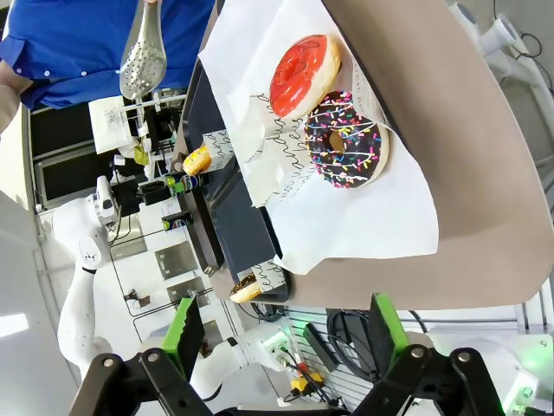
depth at the red-iced donut at (305, 75) (metres) = 0.264
distance from camera to the surface at (143, 133) (metres) = 2.579
the purple-sprinkled donut at (348, 143) depth value (metres) = 0.272
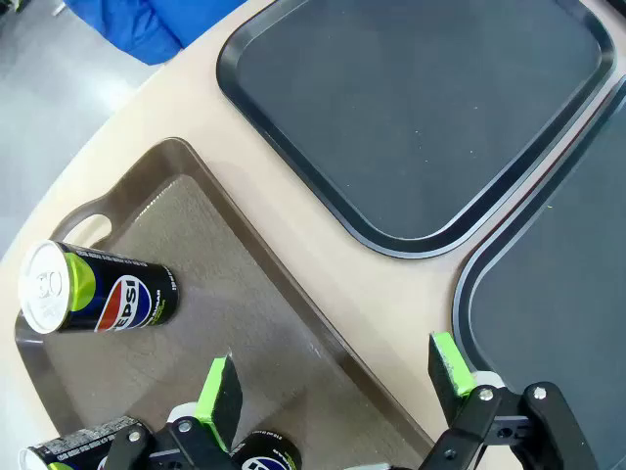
depth at the cans at (99, 299) (metres) = 0.168
distance from camera to the surface at (139, 378) (metres) = 0.256
the brown tray at (230, 258) depth value (metres) = 0.257
